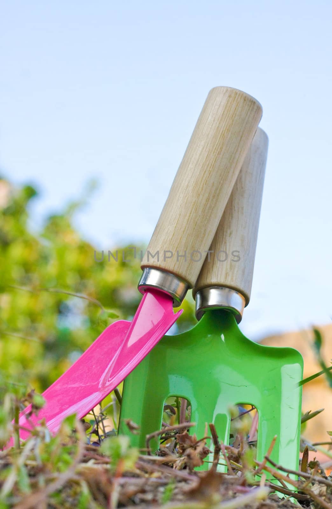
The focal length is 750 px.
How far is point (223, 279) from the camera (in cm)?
35.4
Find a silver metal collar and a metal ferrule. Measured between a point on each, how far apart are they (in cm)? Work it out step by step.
Silver metal collar: pixel (219, 301), depth ≈ 35.3 cm
Metal ferrule: pixel (164, 284), depth ≈ 34.7 cm
Difference across the image ≈ 2.7 cm
Depth difference = 35.3 - 34.7 = 0.6 cm
Distance = √(difference across the image² + depth difference²) = √(2.7² + 0.6²) = 2.8 cm
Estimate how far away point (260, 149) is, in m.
0.410
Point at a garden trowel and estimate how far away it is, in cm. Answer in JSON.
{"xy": [164, 257], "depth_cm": 34.7}
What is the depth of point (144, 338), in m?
0.344
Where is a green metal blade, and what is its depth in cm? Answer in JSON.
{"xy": [219, 385], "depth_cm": 34.5}
